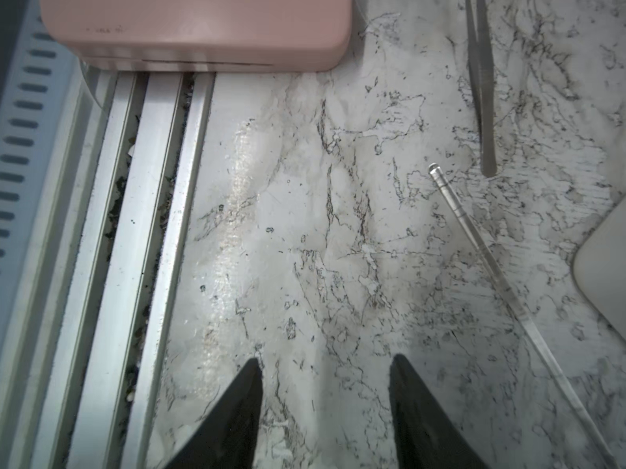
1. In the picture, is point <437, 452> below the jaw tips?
Yes.
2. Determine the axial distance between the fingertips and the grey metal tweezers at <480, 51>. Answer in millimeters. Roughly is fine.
140 millimeters.
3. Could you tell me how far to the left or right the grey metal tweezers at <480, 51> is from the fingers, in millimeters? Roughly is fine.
Right: 107 millimeters.
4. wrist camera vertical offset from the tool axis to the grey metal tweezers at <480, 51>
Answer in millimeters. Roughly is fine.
Up: 104 millimeters.
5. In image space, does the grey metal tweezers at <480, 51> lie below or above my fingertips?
Above.
